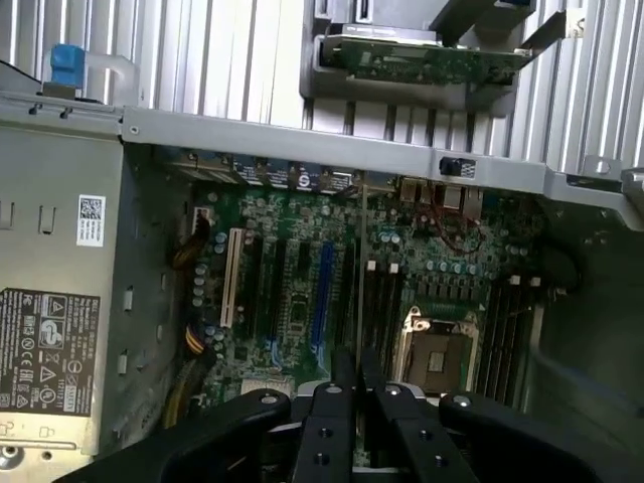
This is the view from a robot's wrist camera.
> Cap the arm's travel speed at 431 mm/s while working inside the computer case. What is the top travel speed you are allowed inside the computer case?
431 mm/s
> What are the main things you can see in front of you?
Open computer case, motherboard, card, cables, labels
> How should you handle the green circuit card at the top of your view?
Hold it by its edges, avoiding the components
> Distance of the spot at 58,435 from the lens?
roughly 0.212 meters
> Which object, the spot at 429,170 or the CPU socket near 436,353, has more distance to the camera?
the CPU socket near 436,353
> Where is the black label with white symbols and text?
On the metal panel at the left
